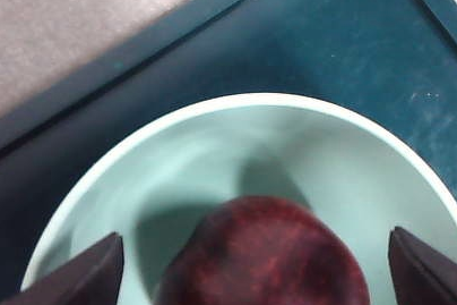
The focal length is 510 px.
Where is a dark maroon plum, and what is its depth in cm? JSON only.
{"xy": [261, 296], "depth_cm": 12.4}
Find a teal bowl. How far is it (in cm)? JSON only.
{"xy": [369, 177], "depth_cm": 16.1}
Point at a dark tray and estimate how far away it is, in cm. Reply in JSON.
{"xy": [397, 52], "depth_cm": 21.4}
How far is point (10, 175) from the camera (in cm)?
17.6
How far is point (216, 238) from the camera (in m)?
0.138
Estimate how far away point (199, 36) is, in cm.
20.0
